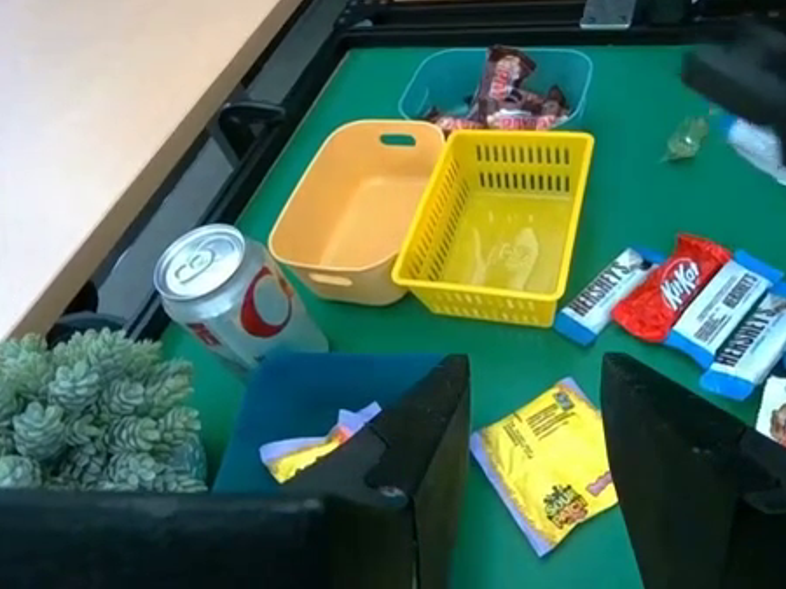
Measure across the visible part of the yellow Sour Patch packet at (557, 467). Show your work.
Real size ≈ 7.1 cm
Endpoints: (521, 409), (588, 516)
Size in the image = √((588 - 521)² + (516 - 409)²) = 126 px
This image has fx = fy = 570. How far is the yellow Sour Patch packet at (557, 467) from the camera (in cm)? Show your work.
Depth = focal length × real size / size in the image = 570 × 7.1 / 126 = 32.1 cm
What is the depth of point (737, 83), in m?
0.236
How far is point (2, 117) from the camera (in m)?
0.685
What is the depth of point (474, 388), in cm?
37.5
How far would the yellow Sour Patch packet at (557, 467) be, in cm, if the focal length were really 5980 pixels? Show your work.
Depth = focal length × real size / size in the image = 5980 × 7.1 / 126 = 337.0 cm
